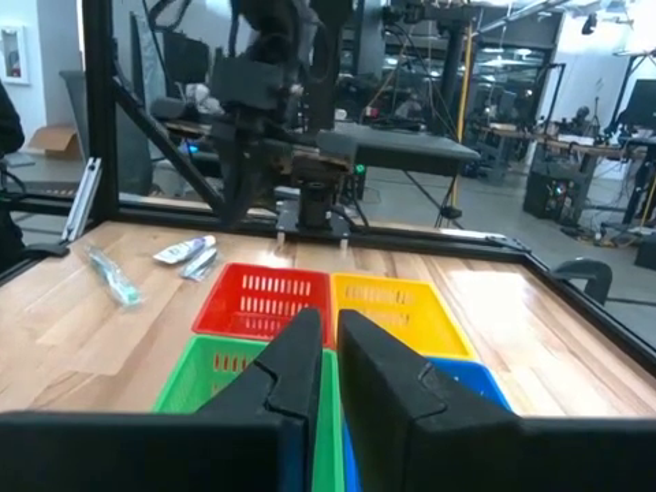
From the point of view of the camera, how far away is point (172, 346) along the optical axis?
1.383 ft

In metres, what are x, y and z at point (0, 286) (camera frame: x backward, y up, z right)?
(-0.481, -0.046, -0.377)

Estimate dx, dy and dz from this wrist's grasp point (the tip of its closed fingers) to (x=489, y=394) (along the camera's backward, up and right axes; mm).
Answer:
(-218, -88, 113)

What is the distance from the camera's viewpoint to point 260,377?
0.225ft

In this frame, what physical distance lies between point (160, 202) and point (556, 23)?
4842 millimetres

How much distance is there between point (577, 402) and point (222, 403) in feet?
1.486

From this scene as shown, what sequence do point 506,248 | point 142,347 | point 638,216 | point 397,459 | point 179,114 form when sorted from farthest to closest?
point 638,216 → point 506,248 → point 142,347 → point 179,114 → point 397,459

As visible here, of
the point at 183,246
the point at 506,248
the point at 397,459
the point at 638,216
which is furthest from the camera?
the point at 638,216

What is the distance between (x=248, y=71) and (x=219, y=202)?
1.477 feet

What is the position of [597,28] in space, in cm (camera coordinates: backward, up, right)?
(-430.6, 203.3, 250.6)

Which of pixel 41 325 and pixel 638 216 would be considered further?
pixel 638 216

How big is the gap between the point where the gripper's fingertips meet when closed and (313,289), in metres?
0.377

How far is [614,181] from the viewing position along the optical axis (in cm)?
434.0

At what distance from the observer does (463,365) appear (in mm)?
354

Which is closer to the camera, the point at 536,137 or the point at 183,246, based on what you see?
the point at 183,246

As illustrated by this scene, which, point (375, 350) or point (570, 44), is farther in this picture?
point (570, 44)

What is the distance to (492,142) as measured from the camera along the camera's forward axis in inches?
194.00

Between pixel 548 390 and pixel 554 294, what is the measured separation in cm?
27.0

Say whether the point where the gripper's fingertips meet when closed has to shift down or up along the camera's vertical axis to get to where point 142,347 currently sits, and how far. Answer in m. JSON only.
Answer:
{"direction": "down", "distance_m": 0.078}

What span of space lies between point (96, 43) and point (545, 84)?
15.756 feet

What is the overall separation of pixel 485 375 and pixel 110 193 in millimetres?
650

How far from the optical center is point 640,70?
13.691 feet

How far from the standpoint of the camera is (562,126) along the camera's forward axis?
4460mm

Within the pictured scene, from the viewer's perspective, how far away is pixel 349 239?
2.517 feet

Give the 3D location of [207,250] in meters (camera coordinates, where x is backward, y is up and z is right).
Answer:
(-0.658, -0.007, -0.183)

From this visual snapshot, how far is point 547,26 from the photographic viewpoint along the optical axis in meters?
4.437

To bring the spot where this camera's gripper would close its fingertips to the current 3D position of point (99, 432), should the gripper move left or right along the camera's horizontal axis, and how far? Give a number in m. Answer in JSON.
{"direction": "left", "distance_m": 0.020}
